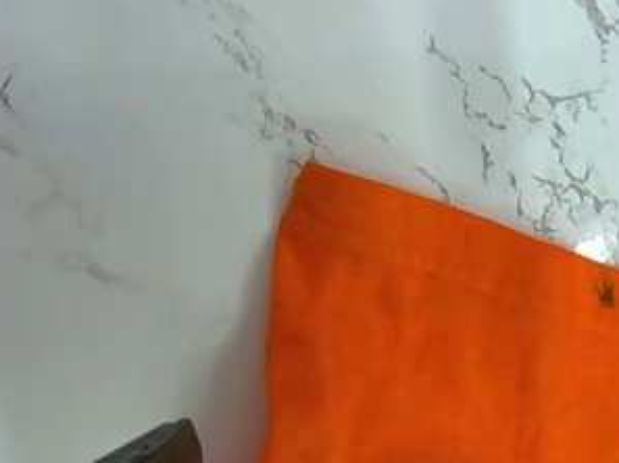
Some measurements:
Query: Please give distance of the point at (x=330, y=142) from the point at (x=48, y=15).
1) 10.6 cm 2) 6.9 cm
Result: 2
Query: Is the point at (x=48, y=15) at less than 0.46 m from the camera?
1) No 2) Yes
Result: 2
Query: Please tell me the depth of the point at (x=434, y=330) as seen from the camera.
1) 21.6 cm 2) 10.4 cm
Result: 1
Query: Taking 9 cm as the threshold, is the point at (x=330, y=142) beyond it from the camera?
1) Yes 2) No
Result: 1
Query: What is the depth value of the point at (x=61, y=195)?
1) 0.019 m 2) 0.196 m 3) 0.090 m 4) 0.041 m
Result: 2
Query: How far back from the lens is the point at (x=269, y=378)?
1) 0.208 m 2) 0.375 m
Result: 1
